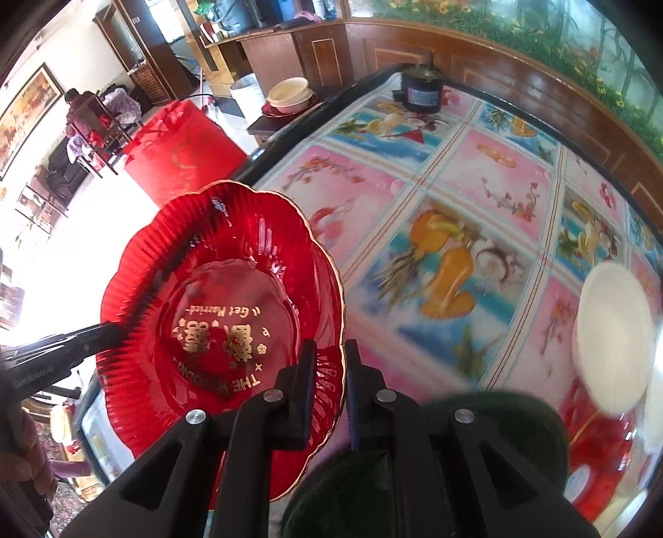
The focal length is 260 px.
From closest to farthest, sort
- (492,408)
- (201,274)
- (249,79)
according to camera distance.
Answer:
(492,408), (201,274), (249,79)

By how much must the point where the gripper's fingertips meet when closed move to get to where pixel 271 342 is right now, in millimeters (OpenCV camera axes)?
(-39, 4, 31)

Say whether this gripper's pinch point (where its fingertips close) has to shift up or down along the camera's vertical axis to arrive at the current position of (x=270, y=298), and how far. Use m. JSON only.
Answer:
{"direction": "up", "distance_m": 0.024}

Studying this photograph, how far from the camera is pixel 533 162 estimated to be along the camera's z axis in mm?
215

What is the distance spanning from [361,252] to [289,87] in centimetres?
81.6

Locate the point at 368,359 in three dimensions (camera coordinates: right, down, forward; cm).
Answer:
(2.8, 5.7, 17.6)

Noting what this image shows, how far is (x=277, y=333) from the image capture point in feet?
0.527

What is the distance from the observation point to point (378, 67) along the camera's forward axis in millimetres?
851

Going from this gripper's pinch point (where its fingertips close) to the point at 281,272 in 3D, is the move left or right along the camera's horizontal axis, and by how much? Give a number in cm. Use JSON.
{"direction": "left", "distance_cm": 3.2}

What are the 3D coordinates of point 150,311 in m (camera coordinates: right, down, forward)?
(-0.147, 0.026, 0.172)

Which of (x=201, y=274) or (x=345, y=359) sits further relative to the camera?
(x=201, y=274)

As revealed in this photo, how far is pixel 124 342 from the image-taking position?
5.93 inches

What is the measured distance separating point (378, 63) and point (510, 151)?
3.345 ft

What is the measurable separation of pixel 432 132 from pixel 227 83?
1958 mm

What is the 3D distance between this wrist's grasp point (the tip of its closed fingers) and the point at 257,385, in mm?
62

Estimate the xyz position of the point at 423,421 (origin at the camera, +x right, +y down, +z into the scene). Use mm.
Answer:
(27, 41, 62)

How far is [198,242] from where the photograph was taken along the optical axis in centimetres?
17.8

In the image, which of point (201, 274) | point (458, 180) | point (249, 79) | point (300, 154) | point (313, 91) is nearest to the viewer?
point (201, 274)

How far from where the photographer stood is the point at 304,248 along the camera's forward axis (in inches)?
5.72

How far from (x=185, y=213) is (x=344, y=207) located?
5.43 inches

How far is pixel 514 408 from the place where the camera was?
13.3cm

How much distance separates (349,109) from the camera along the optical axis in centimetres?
29.2

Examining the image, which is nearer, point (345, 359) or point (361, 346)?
point (345, 359)

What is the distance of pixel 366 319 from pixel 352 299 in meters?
0.019

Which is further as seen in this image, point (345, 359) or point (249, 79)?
point (249, 79)

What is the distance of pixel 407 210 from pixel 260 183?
0.159m

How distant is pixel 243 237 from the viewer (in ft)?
0.576
